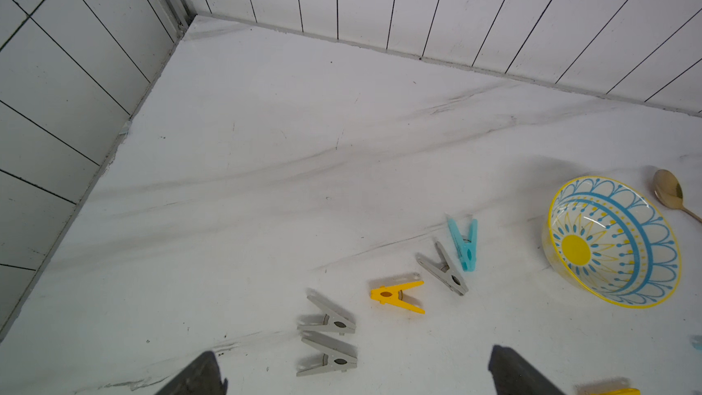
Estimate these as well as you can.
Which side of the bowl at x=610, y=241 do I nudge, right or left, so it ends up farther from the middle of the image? left
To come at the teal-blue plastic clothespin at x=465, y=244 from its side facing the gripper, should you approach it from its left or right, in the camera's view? left
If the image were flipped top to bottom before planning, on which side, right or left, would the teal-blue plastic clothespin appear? right
